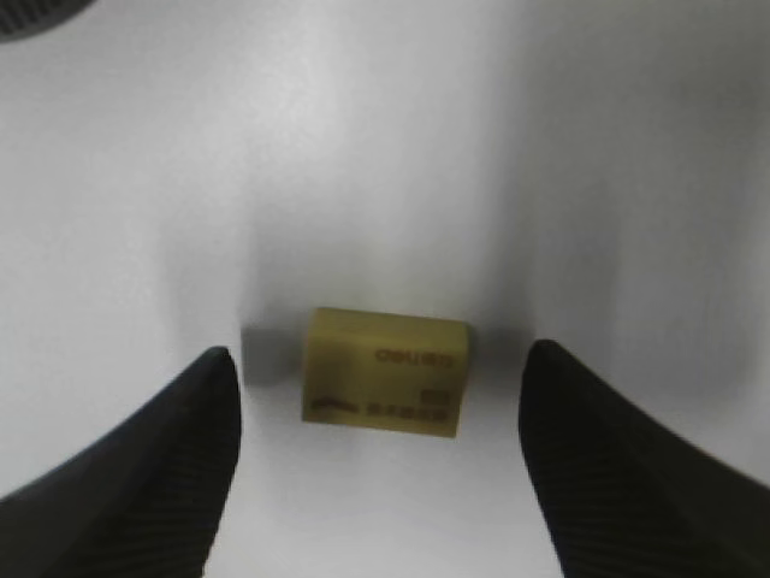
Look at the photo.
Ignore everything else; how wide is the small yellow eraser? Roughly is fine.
My estimate is 3 cm.

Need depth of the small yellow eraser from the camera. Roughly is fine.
About 11 cm.

